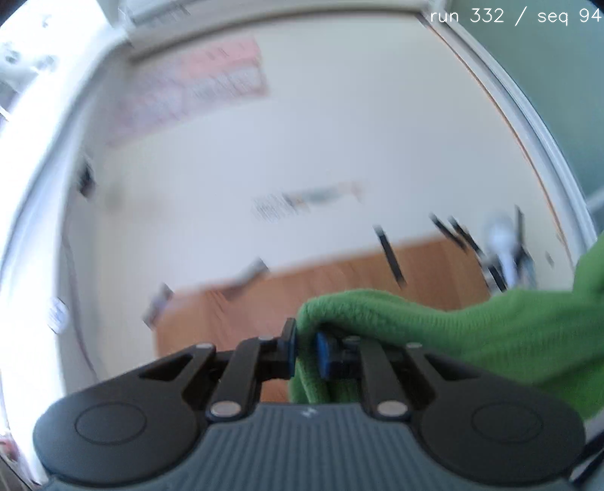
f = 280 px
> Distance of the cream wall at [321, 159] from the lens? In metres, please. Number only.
0.741
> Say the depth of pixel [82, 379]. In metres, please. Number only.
0.588
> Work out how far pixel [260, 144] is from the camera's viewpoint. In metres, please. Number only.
0.774
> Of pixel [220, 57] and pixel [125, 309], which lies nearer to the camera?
pixel [125, 309]
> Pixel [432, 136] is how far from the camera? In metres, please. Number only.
0.737
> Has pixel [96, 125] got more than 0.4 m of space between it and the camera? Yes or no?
Yes.
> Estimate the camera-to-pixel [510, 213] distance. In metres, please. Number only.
0.649
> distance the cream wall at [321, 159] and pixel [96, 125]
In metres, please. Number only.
0.892
